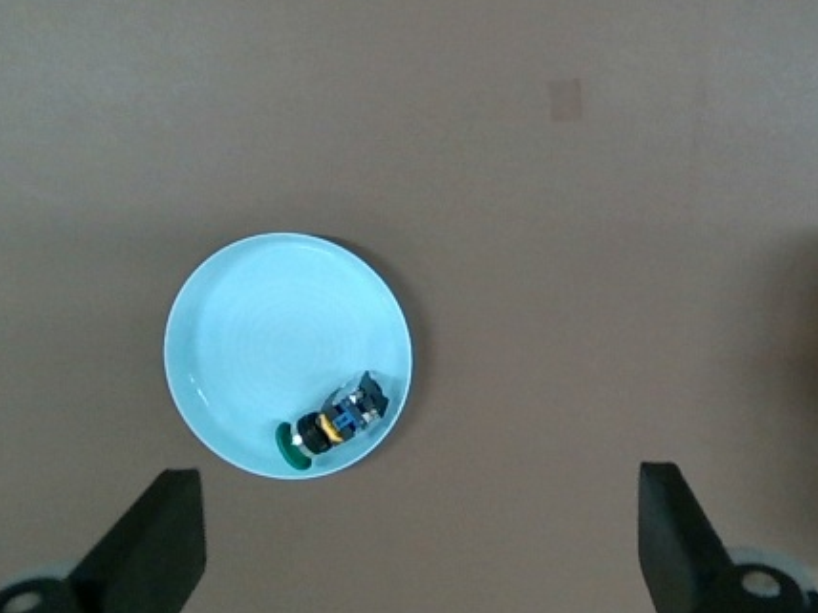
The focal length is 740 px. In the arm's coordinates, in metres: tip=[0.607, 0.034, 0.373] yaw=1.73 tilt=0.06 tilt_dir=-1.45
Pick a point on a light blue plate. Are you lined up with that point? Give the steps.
Light blue plate: at (281, 317)
Where the gripper would land: (492, 240)
Offset right in the image ≈ -0.158 m
Offset up in the image ≈ -0.056 m
Image right, in the arm's axes = (cos(yaw), sin(yaw)) = (cos(1.73), sin(1.73)) = (-0.159, 0.987)
Image up, in the arm's axes = (-sin(yaw), cos(yaw)) = (-0.987, -0.159)
Move = offset right × image right + offset up × image up = -0.158 × (-0.159, 0.987) + (-0.056) × (-0.987, -0.159) = (0.080, -0.147) m
Target = tip + move = (0.607, 0.034) + (0.080, -0.147) = (0.687, -0.113) m
Length of the move = √(0.080² + (-0.147)²) = 0.167 m
Lined up (within 0.02 m)? 0.167 ≥ 0.02, so no
